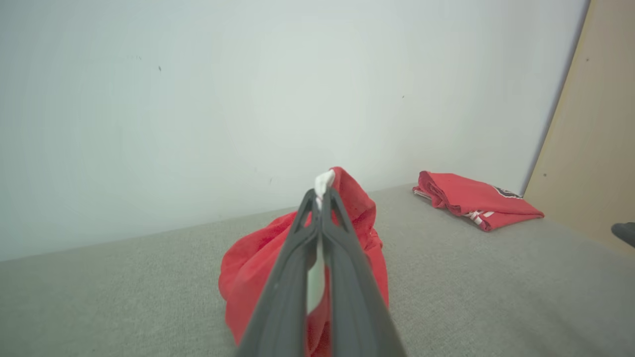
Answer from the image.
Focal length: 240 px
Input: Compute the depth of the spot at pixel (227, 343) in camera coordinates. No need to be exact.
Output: I'd say 21 cm.
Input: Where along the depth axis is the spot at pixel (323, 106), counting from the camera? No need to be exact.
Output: About 59 cm.
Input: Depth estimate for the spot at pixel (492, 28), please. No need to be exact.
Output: That's 72 cm.
